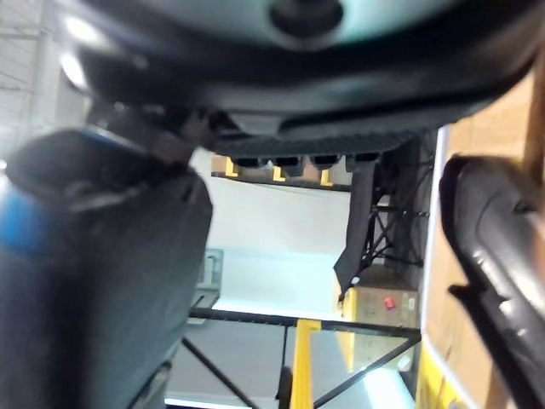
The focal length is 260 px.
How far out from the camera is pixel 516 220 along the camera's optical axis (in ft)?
0.795

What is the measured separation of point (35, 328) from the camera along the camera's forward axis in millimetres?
41

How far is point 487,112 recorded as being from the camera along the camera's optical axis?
0.319 metres

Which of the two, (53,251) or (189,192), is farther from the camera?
(189,192)

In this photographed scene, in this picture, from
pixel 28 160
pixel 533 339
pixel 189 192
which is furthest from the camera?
pixel 533 339

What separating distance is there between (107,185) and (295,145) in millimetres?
45

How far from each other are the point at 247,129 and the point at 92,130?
0.103ft

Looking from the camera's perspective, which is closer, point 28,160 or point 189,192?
point 28,160

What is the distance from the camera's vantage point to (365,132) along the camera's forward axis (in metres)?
0.063

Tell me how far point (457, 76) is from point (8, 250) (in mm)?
80

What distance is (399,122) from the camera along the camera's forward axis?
0.057 m

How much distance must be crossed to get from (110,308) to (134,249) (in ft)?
0.040

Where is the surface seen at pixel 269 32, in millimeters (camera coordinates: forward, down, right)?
(42, -29, -2)

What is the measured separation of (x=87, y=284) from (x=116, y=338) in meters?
0.017

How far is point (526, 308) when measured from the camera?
0.759 feet

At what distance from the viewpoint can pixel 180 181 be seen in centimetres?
5.7

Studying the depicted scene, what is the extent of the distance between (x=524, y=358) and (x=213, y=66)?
336 mm

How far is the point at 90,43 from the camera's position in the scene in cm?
4.4

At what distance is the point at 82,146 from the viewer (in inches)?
1.80

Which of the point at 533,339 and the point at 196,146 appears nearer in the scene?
the point at 196,146

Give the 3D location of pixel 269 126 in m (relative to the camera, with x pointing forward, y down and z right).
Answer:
(0.060, -0.019, -0.002)

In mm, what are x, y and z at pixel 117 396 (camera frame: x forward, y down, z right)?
(61, 44, -39)

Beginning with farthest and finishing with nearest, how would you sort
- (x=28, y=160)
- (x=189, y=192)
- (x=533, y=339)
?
(x=533, y=339), (x=189, y=192), (x=28, y=160)
